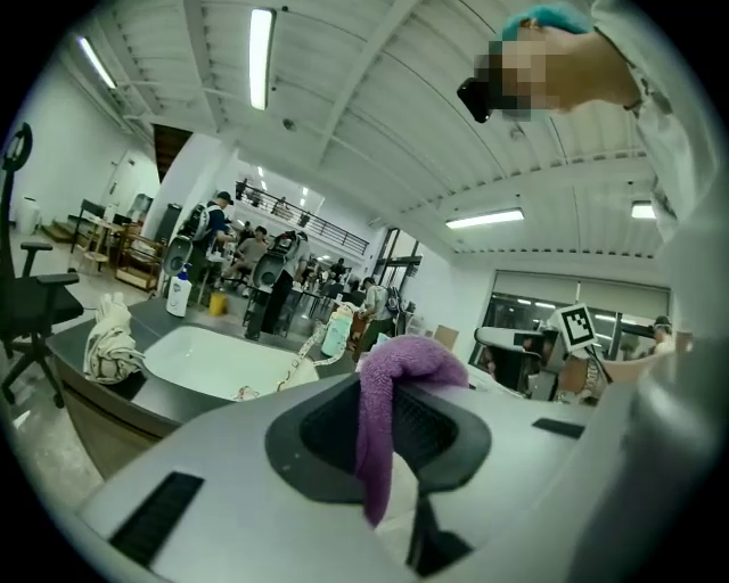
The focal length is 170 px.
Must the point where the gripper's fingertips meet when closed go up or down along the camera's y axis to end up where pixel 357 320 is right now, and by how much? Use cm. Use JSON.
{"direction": "down", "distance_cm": 50.5}

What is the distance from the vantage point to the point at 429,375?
0.083m

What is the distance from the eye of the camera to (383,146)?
1.817m

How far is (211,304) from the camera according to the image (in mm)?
1914

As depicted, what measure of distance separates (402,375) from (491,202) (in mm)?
2796

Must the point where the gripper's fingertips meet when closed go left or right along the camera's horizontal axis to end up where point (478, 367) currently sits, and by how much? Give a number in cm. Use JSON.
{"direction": "right", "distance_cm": 230.0}

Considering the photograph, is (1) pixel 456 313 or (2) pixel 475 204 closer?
(2) pixel 475 204

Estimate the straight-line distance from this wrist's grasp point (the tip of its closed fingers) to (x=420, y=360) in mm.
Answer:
38

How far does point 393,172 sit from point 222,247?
9.390 ft

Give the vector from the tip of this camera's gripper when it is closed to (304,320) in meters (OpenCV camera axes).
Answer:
(-1.104, 0.495, 2.764)

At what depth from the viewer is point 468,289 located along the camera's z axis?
3.603 m

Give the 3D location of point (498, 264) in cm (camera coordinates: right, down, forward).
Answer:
(281.9, -53.0, 315.8)

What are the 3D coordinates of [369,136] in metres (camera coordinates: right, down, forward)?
(0.027, -1.910, 1.713)

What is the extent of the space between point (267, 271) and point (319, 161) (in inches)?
73.97

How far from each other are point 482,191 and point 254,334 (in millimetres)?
2713

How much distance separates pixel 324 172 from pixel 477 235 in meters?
3.055

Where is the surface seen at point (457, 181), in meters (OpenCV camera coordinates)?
(1.209, -1.452, 1.932)

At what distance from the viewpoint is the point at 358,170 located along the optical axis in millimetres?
2442

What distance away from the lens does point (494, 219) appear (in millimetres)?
1831

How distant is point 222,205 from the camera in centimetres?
170.2

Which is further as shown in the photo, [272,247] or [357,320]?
[357,320]

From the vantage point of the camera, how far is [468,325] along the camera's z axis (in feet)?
11.101

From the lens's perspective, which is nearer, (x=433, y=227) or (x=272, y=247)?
(x=272, y=247)

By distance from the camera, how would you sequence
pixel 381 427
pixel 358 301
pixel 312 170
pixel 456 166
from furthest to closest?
pixel 358 301 → pixel 312 170 → pixel 456 166 → pixel 381 427

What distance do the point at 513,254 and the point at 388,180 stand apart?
2865mm

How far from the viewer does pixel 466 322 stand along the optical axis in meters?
3.447

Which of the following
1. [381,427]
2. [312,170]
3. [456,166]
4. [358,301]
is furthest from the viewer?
[358,301]
